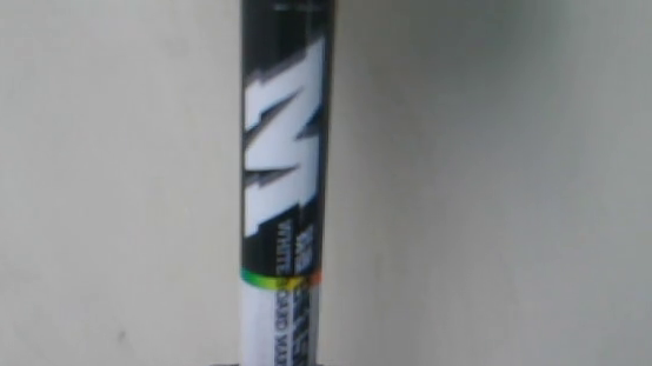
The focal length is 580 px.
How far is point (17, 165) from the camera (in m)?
0.146
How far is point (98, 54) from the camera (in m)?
0.136
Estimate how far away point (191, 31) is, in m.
0.132
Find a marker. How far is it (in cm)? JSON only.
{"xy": [286, 35], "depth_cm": 8.2}
